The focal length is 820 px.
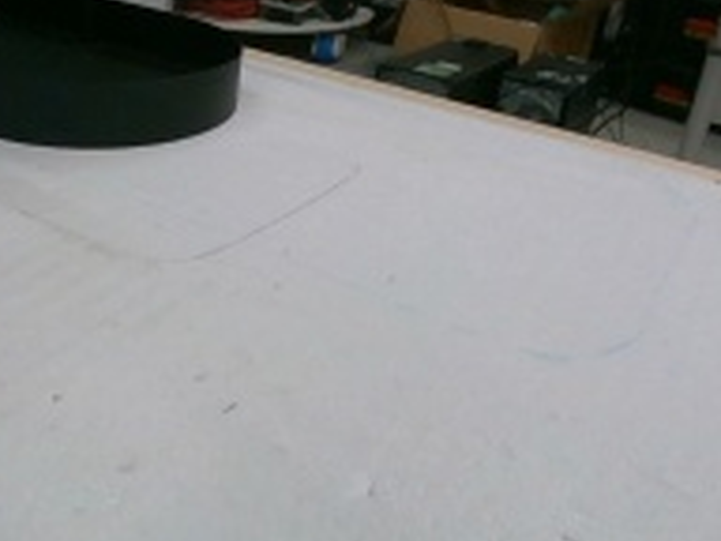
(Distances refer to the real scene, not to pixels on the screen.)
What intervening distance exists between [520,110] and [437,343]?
5.108 feet

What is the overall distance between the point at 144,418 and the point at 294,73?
0.330 m

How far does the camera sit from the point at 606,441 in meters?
0.222

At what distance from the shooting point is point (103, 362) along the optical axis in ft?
0.725

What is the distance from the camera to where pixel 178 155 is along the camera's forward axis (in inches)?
14.01

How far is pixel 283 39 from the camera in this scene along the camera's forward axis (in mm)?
2774

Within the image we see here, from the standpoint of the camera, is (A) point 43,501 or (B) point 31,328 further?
(B) point 31,328

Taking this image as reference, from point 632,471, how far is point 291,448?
0.084 metres

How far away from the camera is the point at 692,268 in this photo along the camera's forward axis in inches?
12.54

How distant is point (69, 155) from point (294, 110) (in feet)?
0.432

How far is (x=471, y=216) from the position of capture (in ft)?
1.101

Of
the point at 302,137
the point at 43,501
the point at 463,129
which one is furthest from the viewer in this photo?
the point at 463,129

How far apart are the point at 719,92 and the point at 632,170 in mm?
1444

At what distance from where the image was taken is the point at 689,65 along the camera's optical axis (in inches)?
102.71

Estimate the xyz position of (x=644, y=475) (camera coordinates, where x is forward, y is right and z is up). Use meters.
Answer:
(0.213, 0.068, -0.050)

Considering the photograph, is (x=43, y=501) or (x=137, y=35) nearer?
(x=43, y=501)

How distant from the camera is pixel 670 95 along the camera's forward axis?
266.6 cm

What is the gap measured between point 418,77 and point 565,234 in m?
1.318

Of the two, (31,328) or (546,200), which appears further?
(546,200)

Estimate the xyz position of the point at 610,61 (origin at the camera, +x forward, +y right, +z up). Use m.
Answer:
(2.700, 0.797, 0.677)

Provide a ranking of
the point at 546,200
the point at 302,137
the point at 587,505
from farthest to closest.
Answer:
the point at 302,137
the point at 546,200
the point at 587,505

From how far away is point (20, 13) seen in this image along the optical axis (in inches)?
20.11

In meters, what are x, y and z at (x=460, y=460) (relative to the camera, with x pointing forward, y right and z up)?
(0.208, 0.024, -0.046)
